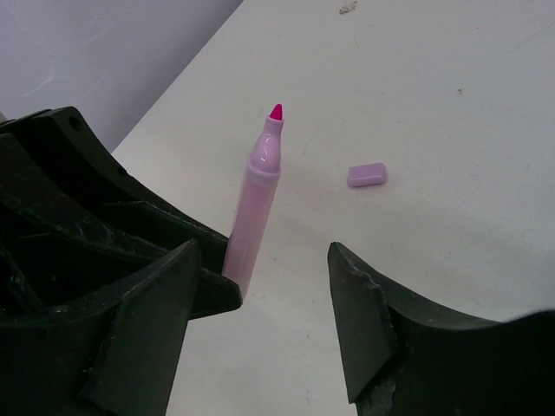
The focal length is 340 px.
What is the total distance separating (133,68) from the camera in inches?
25.74

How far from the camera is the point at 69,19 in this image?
1.817 feet

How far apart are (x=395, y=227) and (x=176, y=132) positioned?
41.1cm

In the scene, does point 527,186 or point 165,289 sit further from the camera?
point 527,186

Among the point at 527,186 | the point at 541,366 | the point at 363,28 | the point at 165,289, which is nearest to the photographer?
the point at 541,366

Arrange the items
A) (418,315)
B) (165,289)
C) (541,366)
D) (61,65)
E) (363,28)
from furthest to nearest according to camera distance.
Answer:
(61,65)
(363,28)
(165,289)
(418,315)
(541,366)

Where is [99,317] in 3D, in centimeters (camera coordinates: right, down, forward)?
(-3.6, 2.1, 6.8)

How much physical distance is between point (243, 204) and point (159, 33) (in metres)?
0.656

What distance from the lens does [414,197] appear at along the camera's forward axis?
0.358 metres

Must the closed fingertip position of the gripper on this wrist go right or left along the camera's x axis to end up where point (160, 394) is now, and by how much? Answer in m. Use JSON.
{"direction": "left", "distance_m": 0.029}

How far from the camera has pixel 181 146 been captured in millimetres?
561

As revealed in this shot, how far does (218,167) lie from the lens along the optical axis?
502 millimetres

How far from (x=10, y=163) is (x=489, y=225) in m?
0.354

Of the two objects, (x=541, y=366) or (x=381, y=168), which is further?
(x=381, y=168)

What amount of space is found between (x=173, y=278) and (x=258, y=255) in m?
0.294

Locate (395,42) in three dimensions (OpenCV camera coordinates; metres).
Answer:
(0.165, -0.241, 0.474)

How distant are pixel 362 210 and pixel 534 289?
0.553 ft

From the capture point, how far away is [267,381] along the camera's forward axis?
0.332m

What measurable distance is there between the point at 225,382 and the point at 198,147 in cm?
34.8

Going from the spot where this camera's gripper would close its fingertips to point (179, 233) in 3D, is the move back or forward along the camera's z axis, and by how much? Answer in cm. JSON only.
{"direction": "forward", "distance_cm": 2.8}

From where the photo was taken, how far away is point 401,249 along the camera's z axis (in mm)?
339

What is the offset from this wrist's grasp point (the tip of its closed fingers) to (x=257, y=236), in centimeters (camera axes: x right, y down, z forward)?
(-0.3, -0.6, 0.4)

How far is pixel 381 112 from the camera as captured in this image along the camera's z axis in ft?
1.398

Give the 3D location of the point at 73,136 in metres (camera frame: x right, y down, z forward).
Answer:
(-0.097, -0.037, 0.160)

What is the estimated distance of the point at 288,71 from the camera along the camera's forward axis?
53.8 centimetres

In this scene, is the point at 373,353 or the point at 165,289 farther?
the point at 165,289

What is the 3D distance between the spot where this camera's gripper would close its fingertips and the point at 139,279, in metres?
0.061
